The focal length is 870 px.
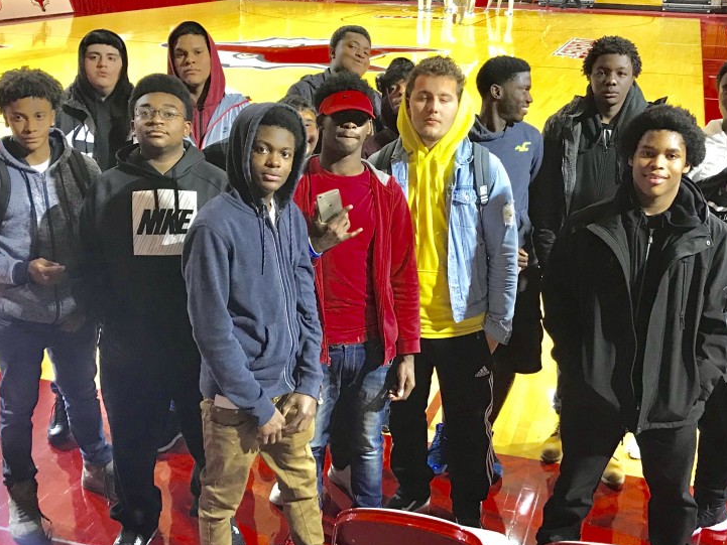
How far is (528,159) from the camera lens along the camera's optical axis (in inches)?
136

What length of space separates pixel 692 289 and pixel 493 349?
0.91 metres

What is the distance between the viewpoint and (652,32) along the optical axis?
18803 millimetres

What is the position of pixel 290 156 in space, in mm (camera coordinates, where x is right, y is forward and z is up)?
(-210, 2519, 336)

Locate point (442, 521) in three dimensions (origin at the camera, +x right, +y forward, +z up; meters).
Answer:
(0.19, 2.12, -0.61)

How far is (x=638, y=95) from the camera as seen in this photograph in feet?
11.2

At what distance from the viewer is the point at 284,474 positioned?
273 centimetres

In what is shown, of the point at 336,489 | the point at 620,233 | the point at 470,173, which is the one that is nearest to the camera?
the point at 620,233

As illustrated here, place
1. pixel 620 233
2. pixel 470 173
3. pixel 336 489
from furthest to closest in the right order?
1. pixel 336 489
2. pixel 470 173
3. pixel 620 233

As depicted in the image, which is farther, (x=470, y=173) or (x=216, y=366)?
(x=470, y=173)

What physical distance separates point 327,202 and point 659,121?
1041 millimetres

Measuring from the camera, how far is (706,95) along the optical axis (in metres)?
11.7

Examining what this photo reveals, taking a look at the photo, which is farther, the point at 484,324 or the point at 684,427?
the point at 484,324

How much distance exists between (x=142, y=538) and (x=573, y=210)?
2057 mm

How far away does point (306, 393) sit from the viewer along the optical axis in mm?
2708

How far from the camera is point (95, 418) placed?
3.49 m

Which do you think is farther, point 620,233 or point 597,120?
point 597,120

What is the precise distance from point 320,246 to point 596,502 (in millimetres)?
1681

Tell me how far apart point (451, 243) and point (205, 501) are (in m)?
1.18

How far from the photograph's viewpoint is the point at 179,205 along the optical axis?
2.83 m

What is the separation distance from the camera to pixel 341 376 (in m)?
2.98

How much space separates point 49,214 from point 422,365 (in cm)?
142

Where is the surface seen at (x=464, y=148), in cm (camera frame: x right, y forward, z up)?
(35, 299, 43)
